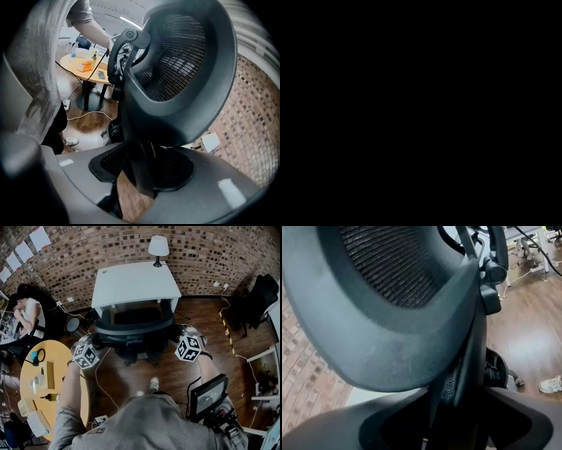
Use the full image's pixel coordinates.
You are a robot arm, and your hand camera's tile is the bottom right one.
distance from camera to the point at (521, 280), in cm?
roughly 134.5 cm
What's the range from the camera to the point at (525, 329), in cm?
roughly 92.6 cm
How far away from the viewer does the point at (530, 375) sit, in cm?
roughly 70.2 cm
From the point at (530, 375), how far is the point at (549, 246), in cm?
roughly 294.3 cm
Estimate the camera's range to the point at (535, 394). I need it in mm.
roughly 603 mm
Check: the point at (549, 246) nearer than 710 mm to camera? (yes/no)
no
